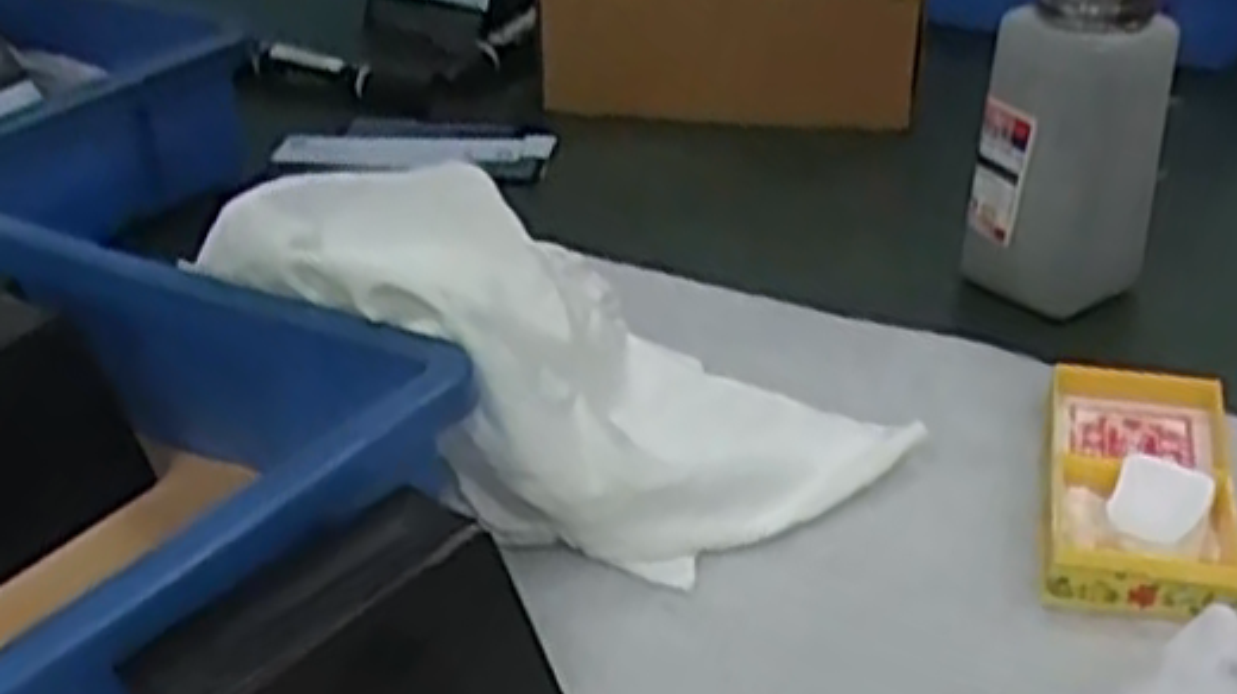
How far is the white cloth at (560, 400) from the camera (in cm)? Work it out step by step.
Edges: (233, 198), (800, 525)
Physical size ≈ 19.3 cm
Apparent size = √((800 − 233)² + (525 − 198)²) = 655 px
Focal length ≈ 1460 px
Distance = focal length × physical size / apparent size = 1460 × 19.3 / 655 = 43.0 cm
